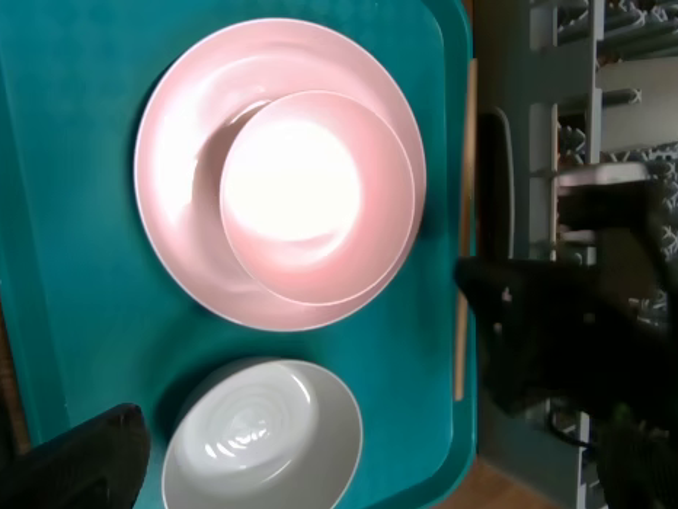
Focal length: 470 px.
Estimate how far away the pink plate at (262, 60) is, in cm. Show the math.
True size ≈ 18.2 cm
Edges: (136, 174), (425, 174)
Apparent size = 425 − 136 = 289 px
Depth = focal length × true size / apparent size = 470 × 18.2 / 289 = 29.6 cm
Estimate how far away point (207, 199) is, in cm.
27.5
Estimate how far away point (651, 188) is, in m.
0.220
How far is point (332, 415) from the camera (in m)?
0.317
